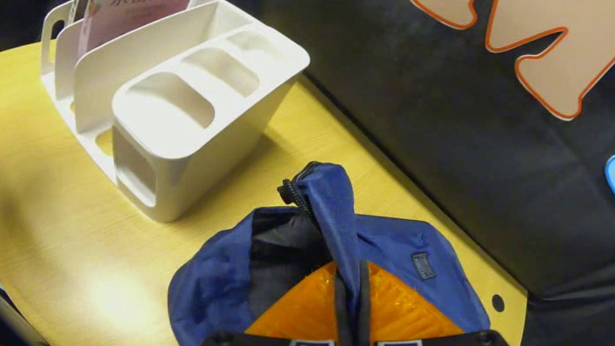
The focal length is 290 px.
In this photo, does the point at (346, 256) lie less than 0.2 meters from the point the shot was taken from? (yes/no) yes
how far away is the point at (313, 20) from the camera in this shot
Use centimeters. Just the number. 49.4
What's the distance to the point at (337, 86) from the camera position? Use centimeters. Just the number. 56.0
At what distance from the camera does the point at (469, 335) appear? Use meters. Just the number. 0.062
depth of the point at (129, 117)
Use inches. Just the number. 7.7
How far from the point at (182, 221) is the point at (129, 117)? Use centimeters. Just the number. 17.6
